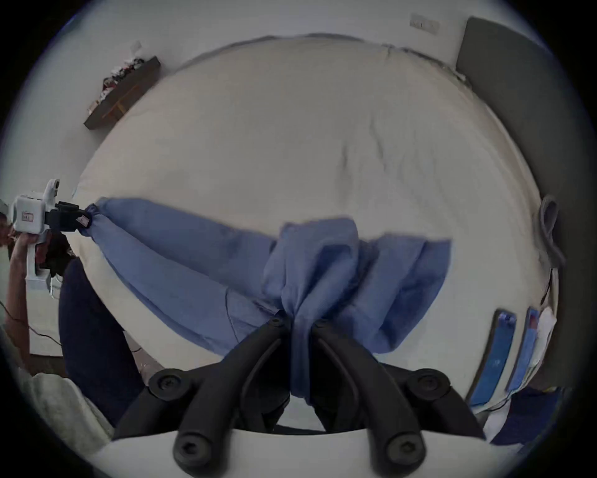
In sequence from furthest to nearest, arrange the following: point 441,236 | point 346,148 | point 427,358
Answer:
point 346,148
point 441,236
point 427,358

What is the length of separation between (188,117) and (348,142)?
0.39 m

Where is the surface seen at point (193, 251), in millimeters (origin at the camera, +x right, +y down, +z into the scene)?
(-127, 15, 192)

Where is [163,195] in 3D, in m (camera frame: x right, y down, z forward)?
(-0.229, -0.074, 0.238)

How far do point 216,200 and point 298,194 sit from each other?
11.2cm

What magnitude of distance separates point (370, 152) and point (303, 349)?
25.3 centimetres

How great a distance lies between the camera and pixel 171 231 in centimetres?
20.3

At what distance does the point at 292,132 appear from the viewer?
0.814ft

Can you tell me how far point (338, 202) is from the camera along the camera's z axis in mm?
201

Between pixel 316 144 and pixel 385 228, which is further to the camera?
pixel 316 144

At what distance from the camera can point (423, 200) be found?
0.19 meters

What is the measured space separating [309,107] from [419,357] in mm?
415

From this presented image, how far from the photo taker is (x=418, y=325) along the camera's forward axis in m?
0.15

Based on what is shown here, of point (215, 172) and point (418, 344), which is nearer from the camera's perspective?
point (418, 344)

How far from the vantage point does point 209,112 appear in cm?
30.5

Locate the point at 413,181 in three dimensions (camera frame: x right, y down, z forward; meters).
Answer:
(0.158, -0.079, 0.201)

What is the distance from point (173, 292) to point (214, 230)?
0.09 m

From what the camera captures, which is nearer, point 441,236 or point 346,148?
point 441,236

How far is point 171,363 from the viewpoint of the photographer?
0.15m

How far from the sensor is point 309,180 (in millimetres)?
215

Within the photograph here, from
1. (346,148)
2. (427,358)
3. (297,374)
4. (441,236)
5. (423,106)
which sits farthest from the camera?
(423,106)

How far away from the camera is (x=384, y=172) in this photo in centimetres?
20.9

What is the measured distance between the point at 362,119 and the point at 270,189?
0.21m
